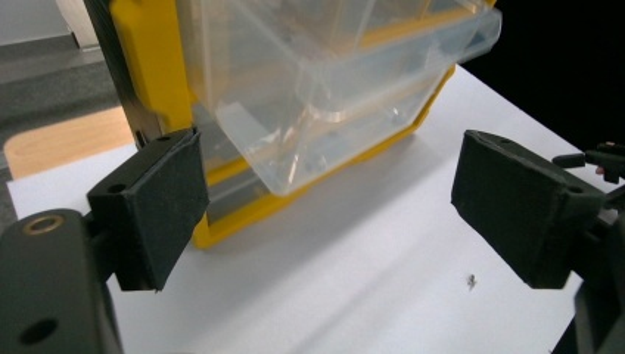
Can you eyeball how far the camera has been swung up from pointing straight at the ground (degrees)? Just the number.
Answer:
39
